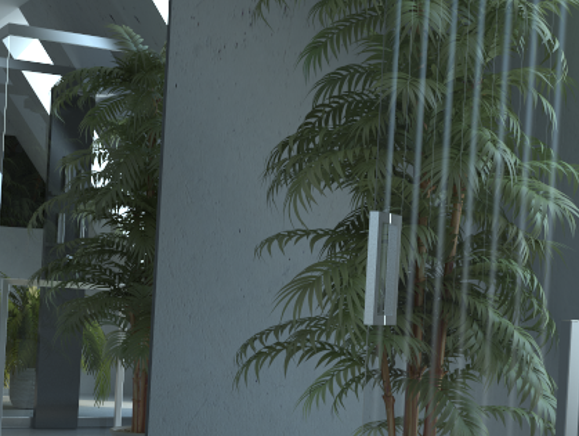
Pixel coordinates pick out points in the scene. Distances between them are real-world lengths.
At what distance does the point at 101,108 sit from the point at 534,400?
2.71 metres

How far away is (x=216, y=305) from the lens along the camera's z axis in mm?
4162

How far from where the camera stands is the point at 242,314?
4203mm

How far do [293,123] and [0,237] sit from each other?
1.09 metres

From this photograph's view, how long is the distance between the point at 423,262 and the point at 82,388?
8.33ft

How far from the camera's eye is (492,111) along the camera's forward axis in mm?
1593

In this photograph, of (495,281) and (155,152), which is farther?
(155,152)

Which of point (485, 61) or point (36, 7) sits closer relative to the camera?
point (485, 61)

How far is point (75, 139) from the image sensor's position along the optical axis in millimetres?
3981

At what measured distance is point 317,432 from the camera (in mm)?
4319

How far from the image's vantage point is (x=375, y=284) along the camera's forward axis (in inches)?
63.6

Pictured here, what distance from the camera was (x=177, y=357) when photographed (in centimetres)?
410

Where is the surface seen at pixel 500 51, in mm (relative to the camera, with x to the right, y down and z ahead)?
(275, -215, 1594)

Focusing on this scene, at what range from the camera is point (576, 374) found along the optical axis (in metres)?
1.51

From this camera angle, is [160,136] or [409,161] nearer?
[409,161]

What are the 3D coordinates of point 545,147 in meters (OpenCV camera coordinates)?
(0.33, -0.09, 1.56)

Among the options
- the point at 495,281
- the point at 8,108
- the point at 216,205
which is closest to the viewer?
the point at 495,281

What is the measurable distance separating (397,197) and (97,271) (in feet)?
8.14

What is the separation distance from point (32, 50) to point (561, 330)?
2743 mm

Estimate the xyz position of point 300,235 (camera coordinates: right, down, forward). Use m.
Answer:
(0.03, 0.05, 3.16)

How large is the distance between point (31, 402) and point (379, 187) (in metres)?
2.50

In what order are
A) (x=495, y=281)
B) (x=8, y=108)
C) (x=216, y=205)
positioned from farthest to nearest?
(x=216, y=205), (x=8, y=108), (x=495, y=281)

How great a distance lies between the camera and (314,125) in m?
3.47
